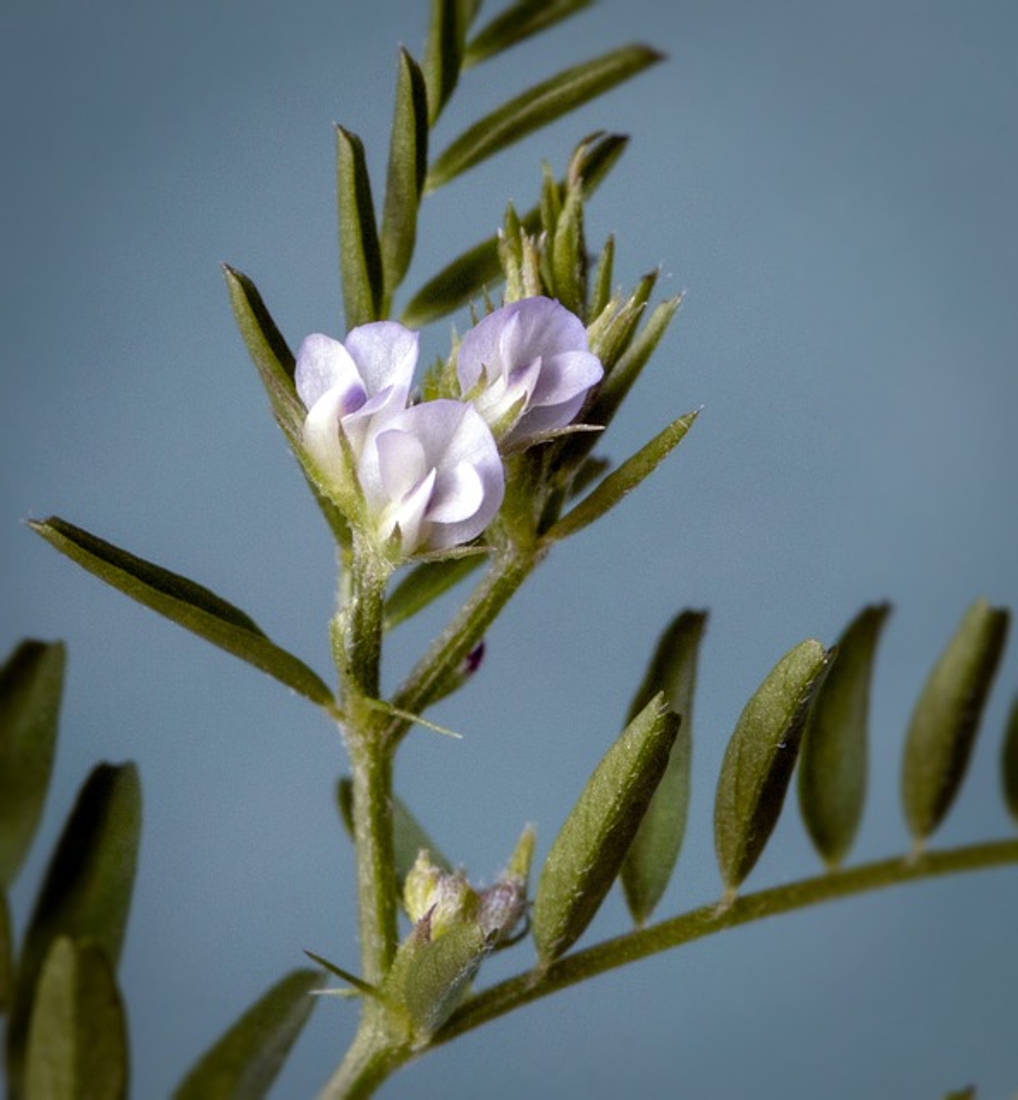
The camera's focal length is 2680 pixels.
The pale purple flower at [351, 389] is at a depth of 3 inches.
